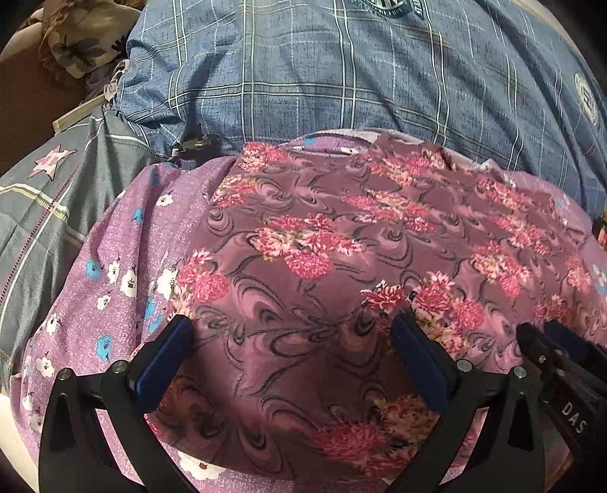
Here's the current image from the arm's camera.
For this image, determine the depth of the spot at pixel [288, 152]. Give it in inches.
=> approx. 9.4 in
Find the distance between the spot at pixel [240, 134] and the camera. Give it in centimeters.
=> approx. 31.8 cm
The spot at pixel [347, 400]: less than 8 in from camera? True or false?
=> true
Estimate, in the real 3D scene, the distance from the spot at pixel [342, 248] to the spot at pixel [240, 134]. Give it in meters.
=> approx. 0.270 m
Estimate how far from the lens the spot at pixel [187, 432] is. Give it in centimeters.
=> approx. 7.8 cm
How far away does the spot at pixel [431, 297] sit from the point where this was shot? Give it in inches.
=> approx. 4.4 in
